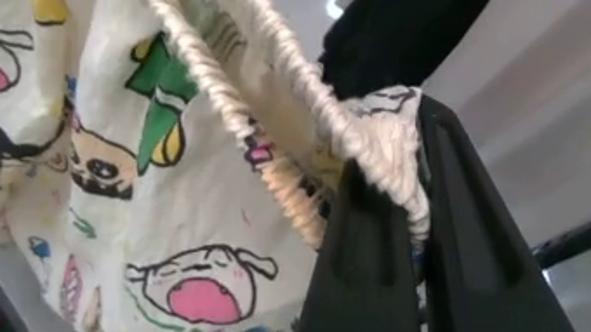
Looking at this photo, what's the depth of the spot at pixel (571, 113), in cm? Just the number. 112.2
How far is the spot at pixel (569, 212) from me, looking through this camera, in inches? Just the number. 47.4
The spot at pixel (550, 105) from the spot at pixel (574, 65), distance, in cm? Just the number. 10.2
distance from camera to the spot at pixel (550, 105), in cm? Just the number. 115.6
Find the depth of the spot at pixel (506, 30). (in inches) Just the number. 46.5
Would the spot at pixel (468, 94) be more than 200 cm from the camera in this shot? No.
